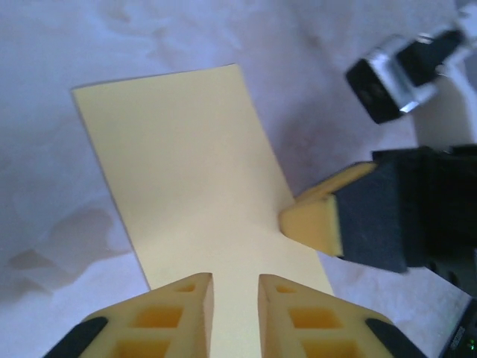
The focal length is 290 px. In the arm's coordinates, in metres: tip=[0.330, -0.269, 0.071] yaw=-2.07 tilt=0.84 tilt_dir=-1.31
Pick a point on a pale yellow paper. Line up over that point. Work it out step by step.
Pale yellow paper: pixel (196, 180)
Where the gripper would land: (154, 259)
Gap right in the image: about 0.023 m
Gap up in the image: about 0.040 m
Image right, in the arm's axes = (cos(yaw), sin(yaw)) = (cos(-2.07), sin(-2.07)) = (-0.479, -0.878)
Image up, in the arm's axes = (-sin(yaw), cos(yaw)) = (0.878, -0.479)
Move = gap right * image right + gap up * image up = 0.023 * (-0.479, -0.878) + 0.040 * (0.878, -0.479) = (0.024, -0.039) m
Target = tip + move = (0.330, -0.269) + (0.024, -0.039) = (0.354, -0.308) m
Length of the move = sqrt(0.024^2 + (-0.039)^2) = 0.046 m
Lined up to begin with (within 0.02 m)? 0.046 >= 0.02, so no
